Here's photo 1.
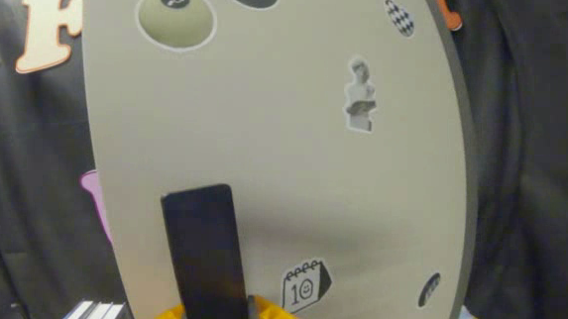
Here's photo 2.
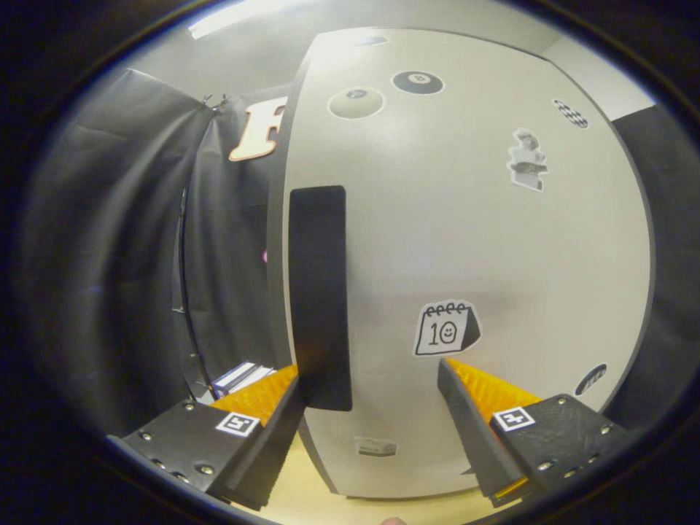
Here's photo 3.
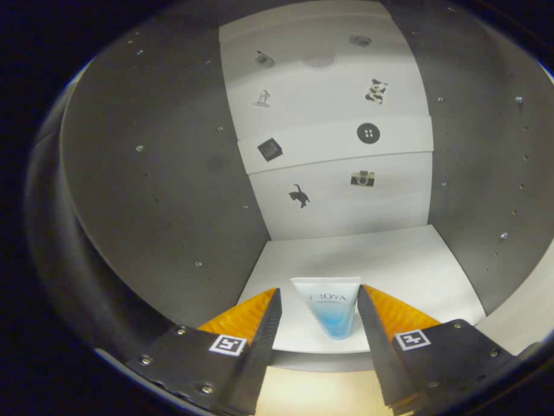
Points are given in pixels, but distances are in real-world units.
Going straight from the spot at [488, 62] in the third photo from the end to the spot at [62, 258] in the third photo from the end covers 1368 mm.
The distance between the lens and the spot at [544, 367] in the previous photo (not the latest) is 118 mm.
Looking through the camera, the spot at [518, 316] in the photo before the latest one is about 124 mm away.
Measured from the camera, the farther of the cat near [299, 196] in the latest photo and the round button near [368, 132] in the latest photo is the cat.
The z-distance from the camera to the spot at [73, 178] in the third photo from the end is 677 mm.
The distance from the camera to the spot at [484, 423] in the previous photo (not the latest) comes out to 63 mm.
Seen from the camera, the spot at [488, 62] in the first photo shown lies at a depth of 814 mm.
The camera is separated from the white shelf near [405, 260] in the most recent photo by 247 mm.
